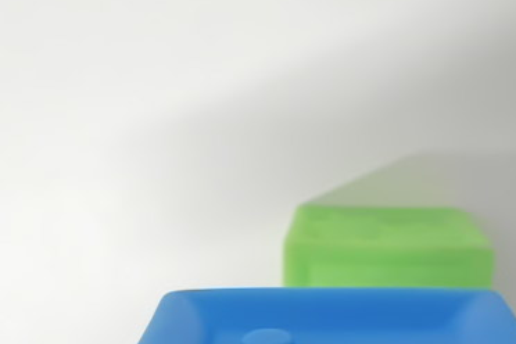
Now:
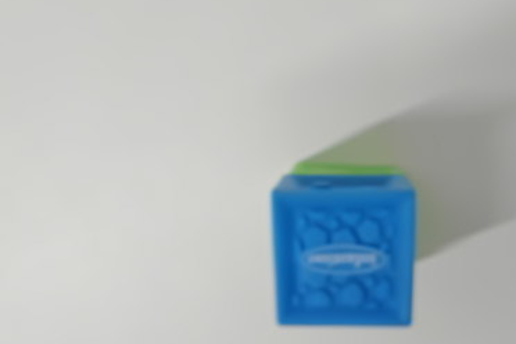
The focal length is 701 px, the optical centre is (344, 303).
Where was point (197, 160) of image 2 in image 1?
[138, 203]
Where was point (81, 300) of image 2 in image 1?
out of view
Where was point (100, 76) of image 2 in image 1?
out of view
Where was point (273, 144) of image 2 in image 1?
[259, 178]
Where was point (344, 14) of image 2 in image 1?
out of view
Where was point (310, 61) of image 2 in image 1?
[316, 43]
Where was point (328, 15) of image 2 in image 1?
out of view
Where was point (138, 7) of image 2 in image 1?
out of view
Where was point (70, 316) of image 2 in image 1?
out of view
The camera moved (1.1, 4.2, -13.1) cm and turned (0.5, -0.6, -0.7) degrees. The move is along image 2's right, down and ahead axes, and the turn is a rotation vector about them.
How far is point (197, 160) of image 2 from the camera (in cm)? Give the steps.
Match in image 1: (138, 203)
Lens distortion: small
Corrected for the turn = (138, 203) rotated by (-0.5, 0.6, 0.7) degrees = (147, 207)
Disparity in x = 147 - 197 = -50 px
Pixels from centre = 147 - 344 = -197 px
Depth = (focal length * move right - pixels from centre * move ahead) / disparity = (701 * 1.1 - (-197) * (-13.1)) / (-50) = (771.1 - 2580.7) / (-50) = -1809.6 / (-50) = 36.2 cm
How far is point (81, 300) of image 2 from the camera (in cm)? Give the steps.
Match in image 1: out of view, so can't triangulate
Estimated depth ~ 37.8 cm
